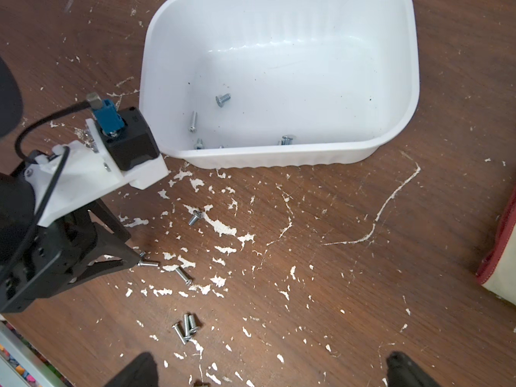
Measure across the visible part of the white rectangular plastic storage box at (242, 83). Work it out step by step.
Real size ≈ 24.1 cm
Endpoints: (141, 83), (418, 83)
Size in pixels = 418 - 141 = 277 px
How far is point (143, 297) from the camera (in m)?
0.282
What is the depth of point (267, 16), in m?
0.272
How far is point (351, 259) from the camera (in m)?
0.257
